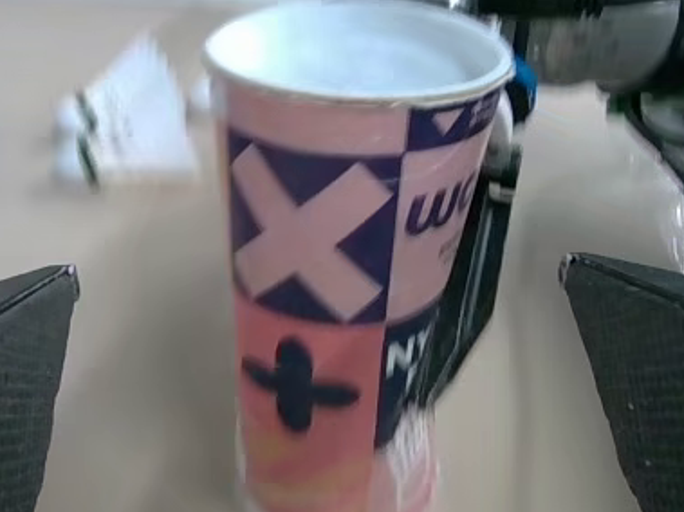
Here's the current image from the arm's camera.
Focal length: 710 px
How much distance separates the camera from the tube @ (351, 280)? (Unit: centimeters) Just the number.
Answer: 16.2
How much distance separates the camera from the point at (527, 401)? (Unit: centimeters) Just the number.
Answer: 27.8
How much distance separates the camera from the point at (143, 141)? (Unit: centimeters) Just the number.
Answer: 41.0
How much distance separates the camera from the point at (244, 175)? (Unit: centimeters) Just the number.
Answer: 15.6
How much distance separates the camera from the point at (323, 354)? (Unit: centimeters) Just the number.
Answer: 17.4
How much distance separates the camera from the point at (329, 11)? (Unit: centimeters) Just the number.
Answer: 17.7
